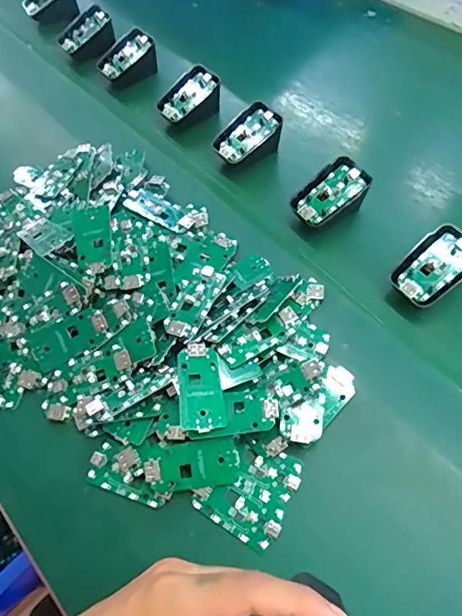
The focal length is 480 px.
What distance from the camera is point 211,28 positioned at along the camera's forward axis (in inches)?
31.34

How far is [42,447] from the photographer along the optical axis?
0.36 metres

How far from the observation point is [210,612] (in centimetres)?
20.9

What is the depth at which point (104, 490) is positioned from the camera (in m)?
0.33

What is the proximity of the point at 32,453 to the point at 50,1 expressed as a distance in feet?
2.02

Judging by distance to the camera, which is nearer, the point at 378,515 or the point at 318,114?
the point at 378,515

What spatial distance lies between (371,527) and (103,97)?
1.754ft

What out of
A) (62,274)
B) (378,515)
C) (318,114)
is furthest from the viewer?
(318,114)

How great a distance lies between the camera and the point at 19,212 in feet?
1.47

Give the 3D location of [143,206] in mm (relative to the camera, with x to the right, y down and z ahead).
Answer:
(-78, -90, 426)

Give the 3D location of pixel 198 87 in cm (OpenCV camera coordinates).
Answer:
(-3.5, -23.9, 51.9)

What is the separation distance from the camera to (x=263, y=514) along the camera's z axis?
1.042 ft

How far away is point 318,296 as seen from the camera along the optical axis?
39.4cm

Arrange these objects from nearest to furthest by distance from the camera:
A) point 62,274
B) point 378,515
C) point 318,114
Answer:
point 378,515, point 62,274, point 318,114

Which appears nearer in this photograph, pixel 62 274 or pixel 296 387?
pixel 296 387

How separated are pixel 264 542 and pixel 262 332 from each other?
0.14m

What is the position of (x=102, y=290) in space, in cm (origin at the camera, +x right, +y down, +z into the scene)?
(-10.6, -1.4, 39.5)

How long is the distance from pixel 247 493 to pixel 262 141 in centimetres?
32.8

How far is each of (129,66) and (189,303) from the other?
35.0cm

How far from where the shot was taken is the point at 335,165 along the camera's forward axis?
17.30 inches

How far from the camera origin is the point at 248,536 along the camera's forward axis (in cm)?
31.2

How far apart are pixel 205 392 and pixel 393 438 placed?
0.14 m

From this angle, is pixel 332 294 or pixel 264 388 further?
pixel 332 294
